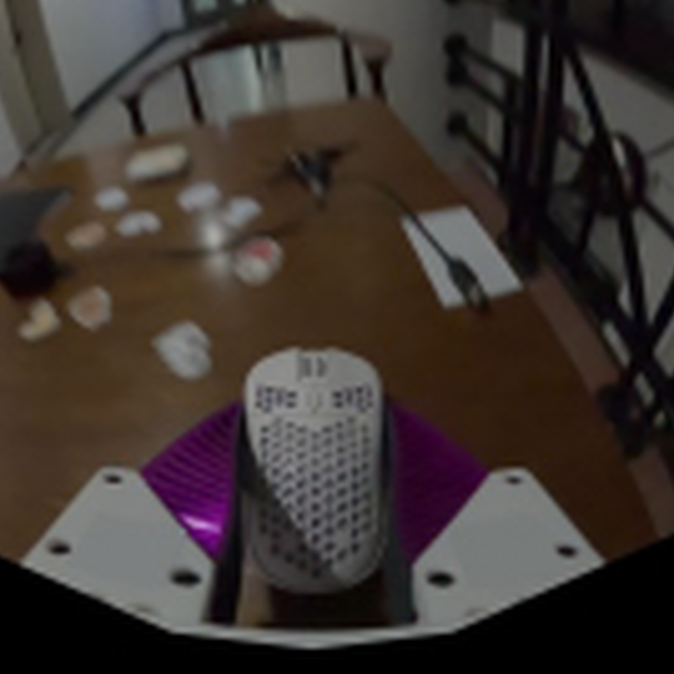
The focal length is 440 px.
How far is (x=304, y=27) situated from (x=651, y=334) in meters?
1.12

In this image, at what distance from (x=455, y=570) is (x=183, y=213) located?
395mm

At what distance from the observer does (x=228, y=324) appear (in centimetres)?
29.3

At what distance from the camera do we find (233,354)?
0.28 meters

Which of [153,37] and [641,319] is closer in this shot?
[641,319]

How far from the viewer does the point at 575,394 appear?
9.06 inches

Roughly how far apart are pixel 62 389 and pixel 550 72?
101.1 centimetres

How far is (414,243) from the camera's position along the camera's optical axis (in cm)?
33.4

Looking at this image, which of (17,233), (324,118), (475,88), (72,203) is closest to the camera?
(17,233)

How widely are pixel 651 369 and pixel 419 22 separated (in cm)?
118.8

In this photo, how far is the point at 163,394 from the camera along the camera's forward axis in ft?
0.84

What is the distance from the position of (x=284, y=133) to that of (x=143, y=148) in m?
0.20

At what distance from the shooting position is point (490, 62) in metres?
1.03

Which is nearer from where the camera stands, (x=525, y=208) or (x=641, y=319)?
(x=641, y=319)

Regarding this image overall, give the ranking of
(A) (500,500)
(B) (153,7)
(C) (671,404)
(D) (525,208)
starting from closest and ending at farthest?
(A) (500,500), (C) (671,404), (D) (525,208), (B) (153,7)

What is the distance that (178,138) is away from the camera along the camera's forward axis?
1.726 feet

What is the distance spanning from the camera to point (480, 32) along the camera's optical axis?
122.7 centimetres

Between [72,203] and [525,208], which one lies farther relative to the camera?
[525,208]

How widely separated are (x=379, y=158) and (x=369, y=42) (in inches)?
25.27

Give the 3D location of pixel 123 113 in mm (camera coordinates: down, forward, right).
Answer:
(-1782, 2982, -1777)

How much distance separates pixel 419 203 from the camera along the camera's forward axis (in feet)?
1.22

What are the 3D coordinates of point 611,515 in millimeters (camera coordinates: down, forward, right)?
(100, 178, 139)

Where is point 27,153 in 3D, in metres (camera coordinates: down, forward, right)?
(-1.327, 2.613, -2.454)
